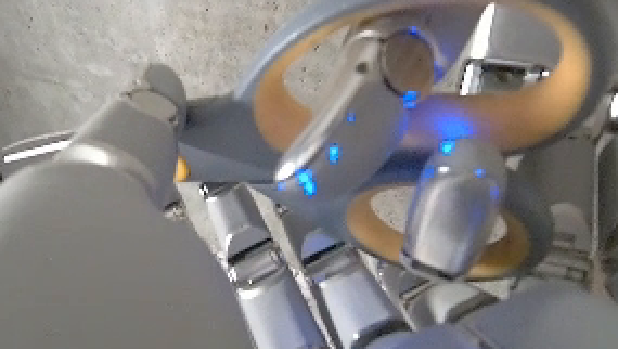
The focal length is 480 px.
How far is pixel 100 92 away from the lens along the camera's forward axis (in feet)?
3.527

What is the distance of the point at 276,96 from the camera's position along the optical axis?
0.451 feet

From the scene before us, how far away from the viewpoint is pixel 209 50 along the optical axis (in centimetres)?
91.9

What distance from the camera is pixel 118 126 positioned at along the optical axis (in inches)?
3.68

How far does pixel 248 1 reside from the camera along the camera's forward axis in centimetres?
84.7

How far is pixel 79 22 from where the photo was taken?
1.007m

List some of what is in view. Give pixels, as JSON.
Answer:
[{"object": "scissors", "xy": [430, 83]}]
